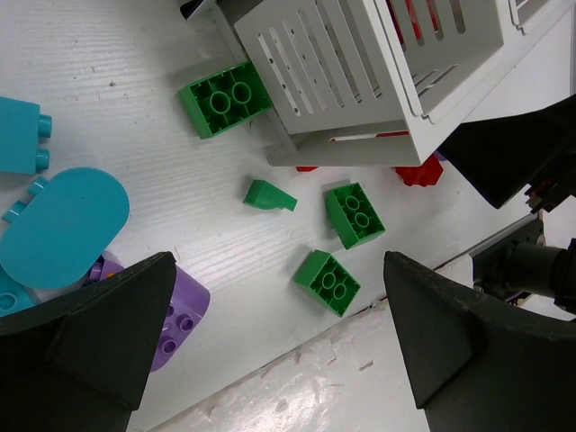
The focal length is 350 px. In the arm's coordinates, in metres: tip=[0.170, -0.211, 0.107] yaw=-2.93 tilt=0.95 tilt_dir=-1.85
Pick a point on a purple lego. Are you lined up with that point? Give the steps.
Purple lego: at (191, 297)
Where the gripper would land if lowered vertically: (197, 234)
Error right in the picture ≈ -0.010 m
Error up in the picture ≈ -0.038 m
Picture right, in the arm's axes = (cos(yaw), sin(yaw)) = (cos(-2.93), sin(-2.93)) = (-0.978, -0.210)
Picture up, in the arm's axes = (-sin(yaw), cos(yaw)) = (0.210, -0.978)
Move = error right × picture right + error up × picture up = -0.010 × (-0.978, -0.210) + (-0.038) × (0.210, -0.978) = (0.002, 0.039) m
New position = tip + move = (0.170, -0.211) + (0.002, 0.039) = (0.172, -0.172) m
Distance to move = √(0.002² + 0.039²) = 0.039 m
Lined up (within 0.02 m)? 0.039 ≥ 0.02, so no
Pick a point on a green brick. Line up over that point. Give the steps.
Green brick: at (229, 98)
Where the gripper would land if lowered vertically: (197, 234)
Error right in the picture ≈ 0.014 m
Error up in the picture ≈ 0.086 m
Picture right, in the arm's axes = (cos(yaw), sin(yaw)) = (cos(-2.93), sin(-2.93)) = (-0.978, -0.210)
Picture up, in the arm's axes = (-sin(yaw), cos(yaw)) = (0.210, -0.978)
Move = error right × picture right + error up × picture up = 0.014 × (-0.978, -0.210) + 0.086 × (0.210, -0.978) = (0.004, -0.087) m
New position = tip + move = (0.170, -0.211) + (0.004, -0.087) = (0.174, -0.298) m
Distance to move = √(0.004² + (-0.087)²) = 0.087 m
Lined up already (within 0.02 m)? 0.087 ≥ 0.02, so no
